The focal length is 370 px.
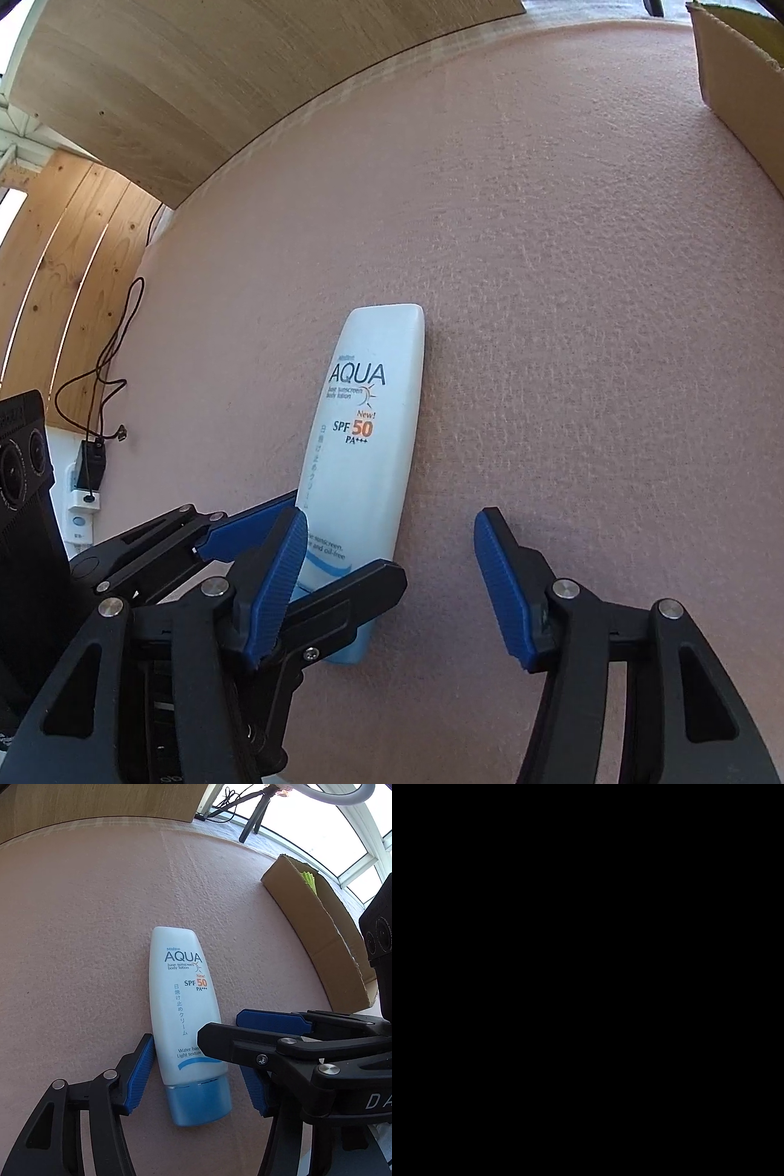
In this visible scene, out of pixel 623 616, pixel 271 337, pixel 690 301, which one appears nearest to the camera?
pixel 623 616

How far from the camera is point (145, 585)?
0.106m

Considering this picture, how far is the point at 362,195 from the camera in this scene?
201mm

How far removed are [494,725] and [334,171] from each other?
0.318 metres

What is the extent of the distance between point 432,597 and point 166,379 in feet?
0.971

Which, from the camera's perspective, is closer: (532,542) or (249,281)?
(532,542)

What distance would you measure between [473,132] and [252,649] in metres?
0.236

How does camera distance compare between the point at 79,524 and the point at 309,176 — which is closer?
the point at 309,176

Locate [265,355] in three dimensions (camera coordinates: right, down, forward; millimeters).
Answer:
(-75, -22, 212)

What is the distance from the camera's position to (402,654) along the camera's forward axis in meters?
0.122

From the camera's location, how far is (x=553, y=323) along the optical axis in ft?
0.407

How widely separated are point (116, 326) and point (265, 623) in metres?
0.594

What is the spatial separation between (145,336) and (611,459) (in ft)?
1.490

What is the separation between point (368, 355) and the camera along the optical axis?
14.4 centimetres

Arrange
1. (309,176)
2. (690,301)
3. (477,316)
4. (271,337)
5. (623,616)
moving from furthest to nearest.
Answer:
(309,176) → (271,337) → (477,316) → (690,301) → (623,616)

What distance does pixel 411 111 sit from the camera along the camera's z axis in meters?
0.202

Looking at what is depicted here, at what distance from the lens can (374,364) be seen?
0.141 meters

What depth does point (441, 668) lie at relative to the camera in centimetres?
11.2

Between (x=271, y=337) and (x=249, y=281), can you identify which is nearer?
(x=271, y=337)

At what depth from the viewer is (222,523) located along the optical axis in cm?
13.6

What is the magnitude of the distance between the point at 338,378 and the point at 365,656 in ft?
0.389

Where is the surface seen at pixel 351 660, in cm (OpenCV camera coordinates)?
(-1.6, 10.6, 12.0)

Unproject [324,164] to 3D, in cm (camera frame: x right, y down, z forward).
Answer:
(-4.9, -17.0, 23.9)
